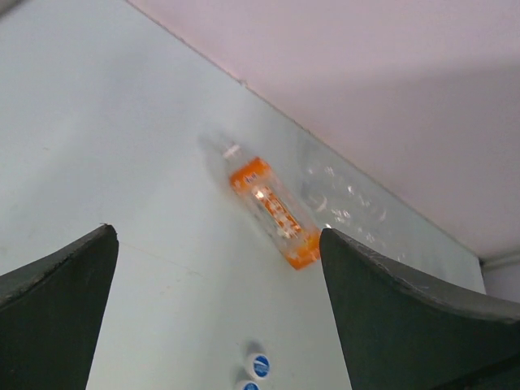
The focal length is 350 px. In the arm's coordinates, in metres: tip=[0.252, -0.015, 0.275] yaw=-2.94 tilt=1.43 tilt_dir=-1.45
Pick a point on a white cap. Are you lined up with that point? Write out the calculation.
White cap: pixel (258, 367)
Going straight down, the gripper lands at: (85, 330)
Error right in the image ≈ 0.205 m
Error up in the image ≈ -0.027 m
Image right, in the arm's axes = (cos(yaw), sin(yaw)) = (cos(-2.94), sin(-2.94)) = (-0.980, -0.200)
Image up, in the arm's axes = (-sin(yaw), cos(yaw)) = (0.200, -0.980)
Move = error right · image right + error up · image up = 0.205 · (-0.980, -0.200) + (-0.027) · (0.200, -0.980) = (-0.206, -0.015) m
Target = tip + move = (0.252, -0.015) + (-0.206, -0.015) = (0.046, -0.030) m
Length of the move = √((-0.206)² + (-0.015)²) = 0.207 m
Lined up (within 0.02 m)? 0.207 ≥ 0.02, so no
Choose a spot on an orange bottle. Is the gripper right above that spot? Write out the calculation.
Orange bottle: pixel (289, 227)
Going straight down, the gripper lands at: (85, 330)
Error right in the image ≈ 0.244 m
Error up in the image ≈ 0.153 m
Image right, in the arm's axes = (cos(yaw), sin(yaw)) = (cos(-2.94), sin(-2.94)) = (-0.980, -0.200)
Image up, in the arm's axes = (-sin(yaw), cos(yaw)) = (0.200, -0.980)
Move = error right · image right + error up · image up = 0.244 · (-0.980, -0.200) + 0.153 · (0.200, -0.980) = (-0.209, -0.199) m
Target = tip + move = (0.252, -0.015) + (-0.209, -0.199) = (0.043, -0.214) m
Length of the move = √((-0.209)² + (-0.199)²) = 0.289 m
Lined up (within 0.02 m)? 0.289 ≥ 0.02, so no
